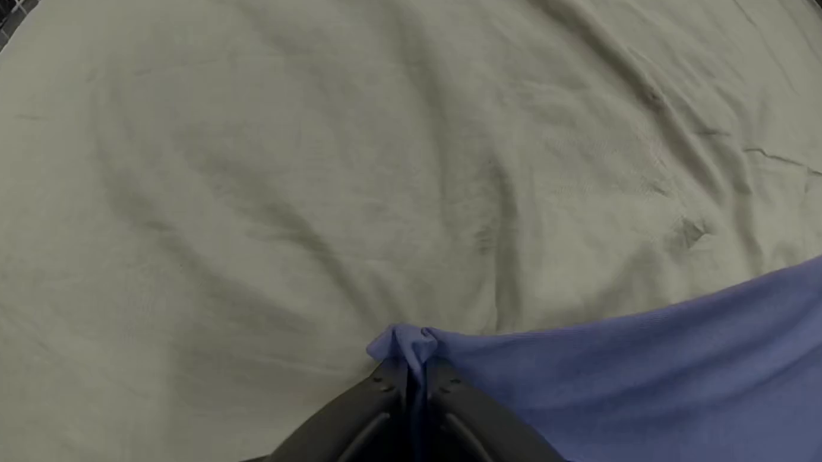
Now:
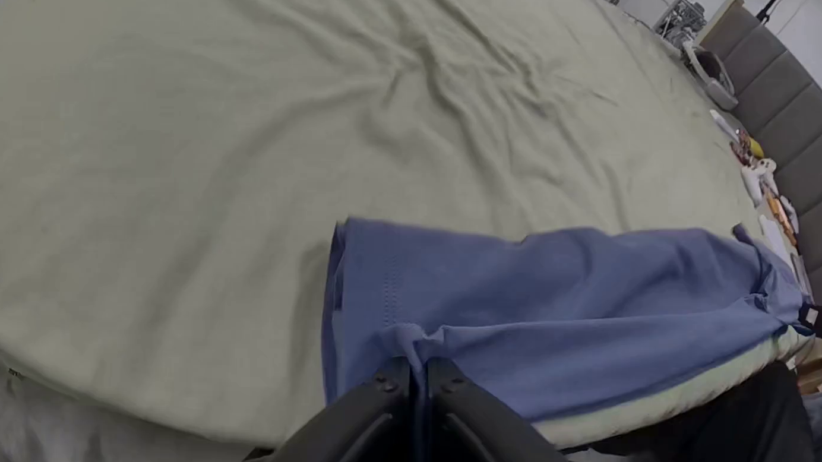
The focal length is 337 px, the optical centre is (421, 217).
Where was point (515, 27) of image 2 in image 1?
[680, 24]
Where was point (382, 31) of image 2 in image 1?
[386, 181]
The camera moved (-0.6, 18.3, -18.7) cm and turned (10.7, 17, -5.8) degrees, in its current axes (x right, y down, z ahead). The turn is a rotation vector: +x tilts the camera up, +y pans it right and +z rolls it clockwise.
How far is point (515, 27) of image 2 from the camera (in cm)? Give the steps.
Match in image 1: (680, 24)
Lens distortion: too large to triangulate
Depth ≈ 40.1 cm
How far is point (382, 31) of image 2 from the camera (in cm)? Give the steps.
Match in image 1: (386, 181)
Lens distortion: too large to triangulate
Depth ≈ 28.8 cm
